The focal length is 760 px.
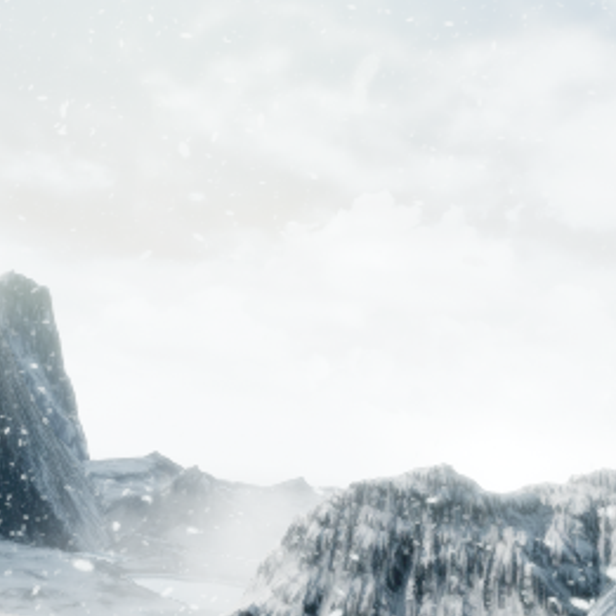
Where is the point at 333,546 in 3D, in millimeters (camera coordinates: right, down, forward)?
(566, 5857, 20708)

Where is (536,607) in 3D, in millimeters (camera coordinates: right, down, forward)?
(5176, 6646, 19173)

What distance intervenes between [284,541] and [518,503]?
6.41 metres

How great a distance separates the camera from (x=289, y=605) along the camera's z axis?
64.0 ft

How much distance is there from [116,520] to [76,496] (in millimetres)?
7727

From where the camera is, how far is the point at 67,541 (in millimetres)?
35901

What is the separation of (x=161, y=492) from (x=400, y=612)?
3175 cm

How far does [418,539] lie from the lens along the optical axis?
2083cm

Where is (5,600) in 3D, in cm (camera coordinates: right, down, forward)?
(-871, 809, 2275)

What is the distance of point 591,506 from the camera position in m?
22.1

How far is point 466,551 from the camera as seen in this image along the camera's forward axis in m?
20.5

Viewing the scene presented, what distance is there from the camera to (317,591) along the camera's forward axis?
781 inches

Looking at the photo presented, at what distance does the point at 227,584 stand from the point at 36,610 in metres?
12.3

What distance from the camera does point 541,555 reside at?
20474 millimetres

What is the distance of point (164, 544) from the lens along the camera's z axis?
127 ft

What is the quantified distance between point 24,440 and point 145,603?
14.9m

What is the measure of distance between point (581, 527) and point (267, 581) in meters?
8.30

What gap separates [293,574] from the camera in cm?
2037
